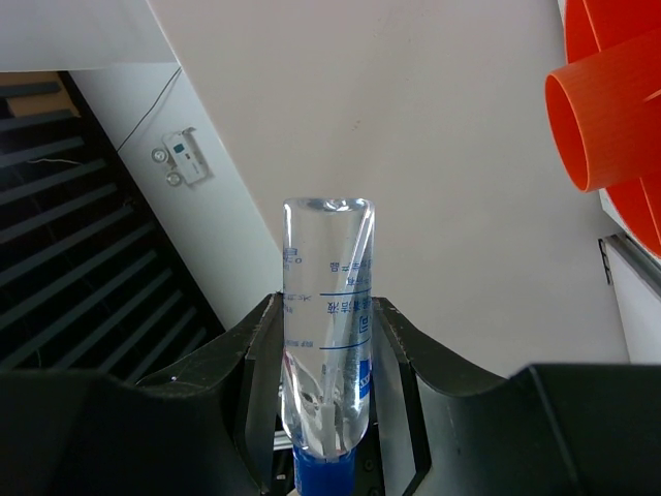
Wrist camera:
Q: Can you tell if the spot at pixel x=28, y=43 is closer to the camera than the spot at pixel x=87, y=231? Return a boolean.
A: true
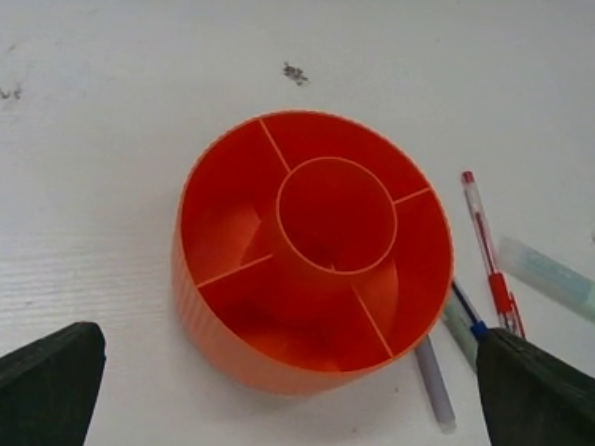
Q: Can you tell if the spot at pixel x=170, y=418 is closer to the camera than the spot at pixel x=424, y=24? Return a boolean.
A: true
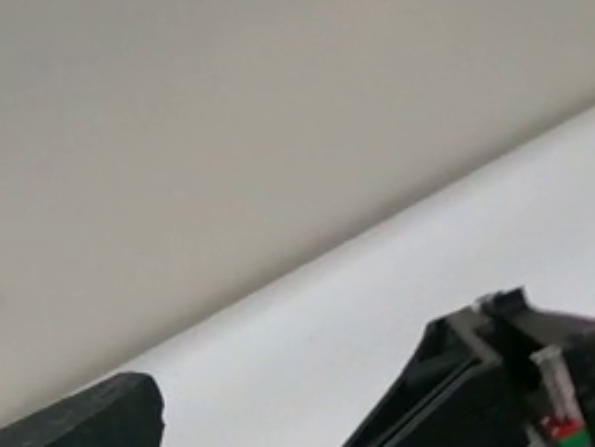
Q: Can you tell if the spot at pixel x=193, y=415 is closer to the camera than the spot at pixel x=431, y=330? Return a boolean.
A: false
